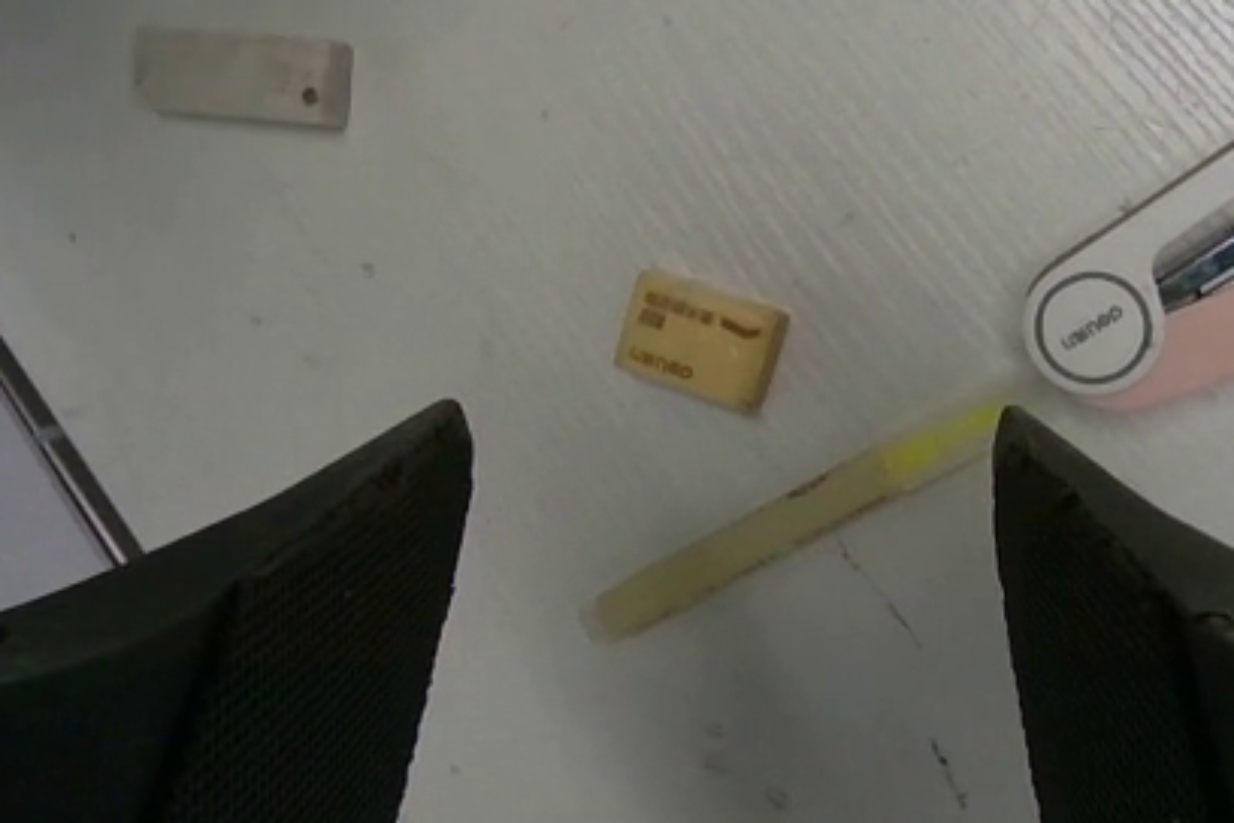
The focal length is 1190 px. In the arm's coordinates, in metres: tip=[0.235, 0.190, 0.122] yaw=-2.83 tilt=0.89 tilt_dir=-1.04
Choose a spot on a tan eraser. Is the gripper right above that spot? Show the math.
Tan eraser: pixel (700, 340)
Going straight down, the gripper lands at: (879, 363)
Gap right in the picture ≈ -0.037 m
Gap up in the picture ≈ 0.006 m
Picture right, in the arm's axes = (cos(yaw), sin(yaw)) = (cos(-2.83), sin(-2.83)) = (-0.952, -0.307)
Picture up, in the arm's axes = (-sin(yaw), cos(yaw)) = (0.307, -0.952)
Move = gap right × picture right + gap up × picture up = -0.037 × (-0.952, -0.307) + 0.006 × (0.307, -0.952) = (0.037, 0.006) m
Goal = tip + move = (0.235, 0.190) + (0.037, 0.006) = (0.272, 0.196) m
Length of the move = √(0.037² + 0.006²) = 0.037 m
Lined up (within 0.02 m)? 0.037 ≥ 0.02, so no
